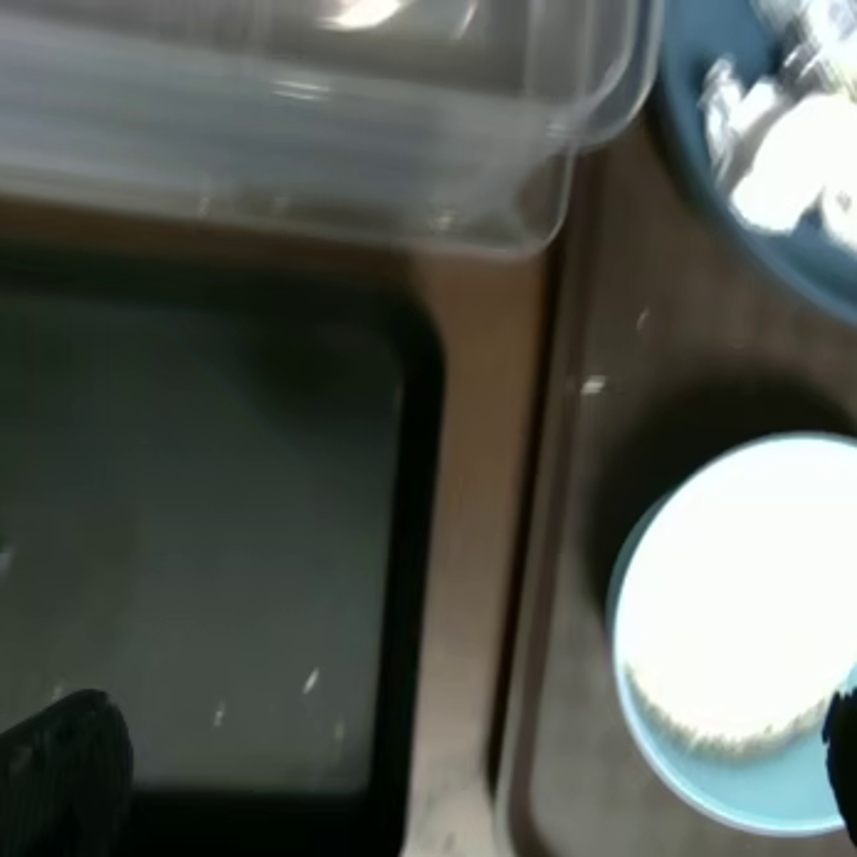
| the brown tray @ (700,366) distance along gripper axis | 8in. |
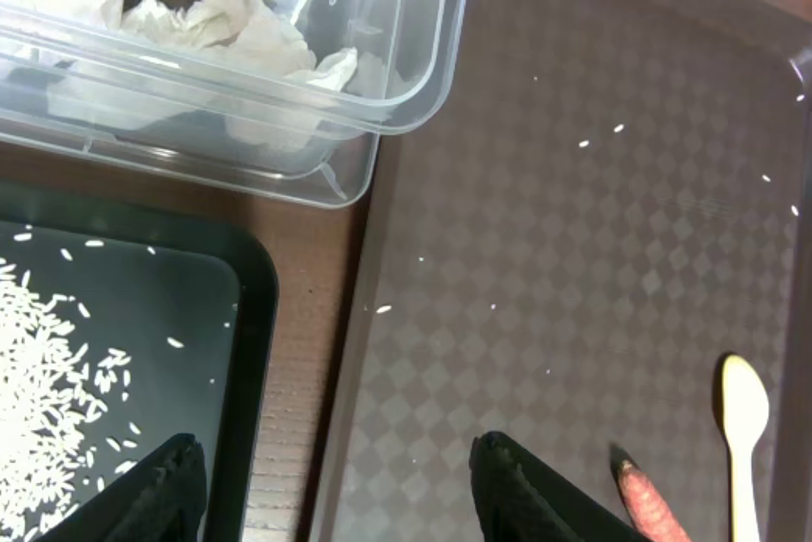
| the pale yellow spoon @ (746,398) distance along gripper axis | 6in. |
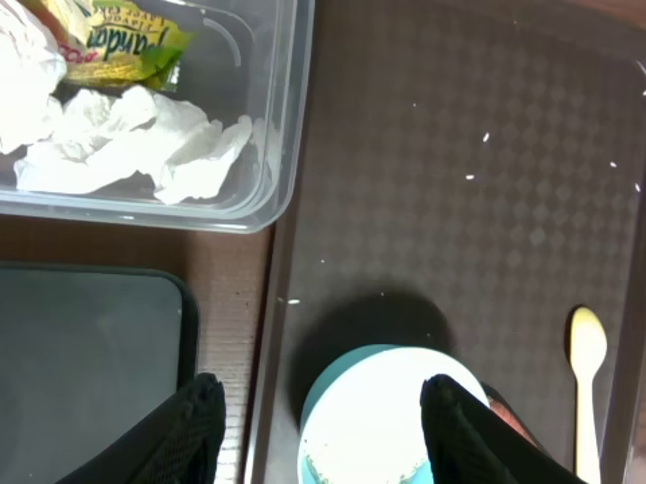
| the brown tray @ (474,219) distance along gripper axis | 8in. |
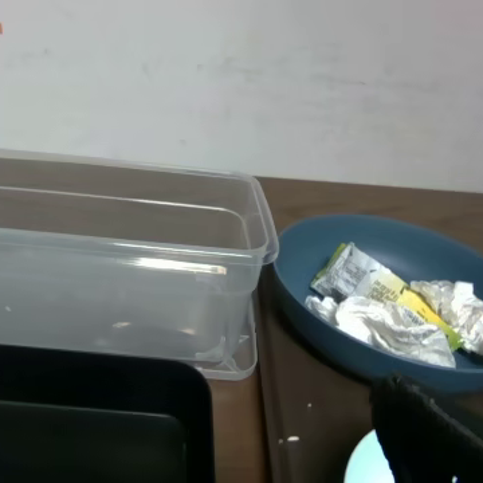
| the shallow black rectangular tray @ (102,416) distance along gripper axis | 5in. |
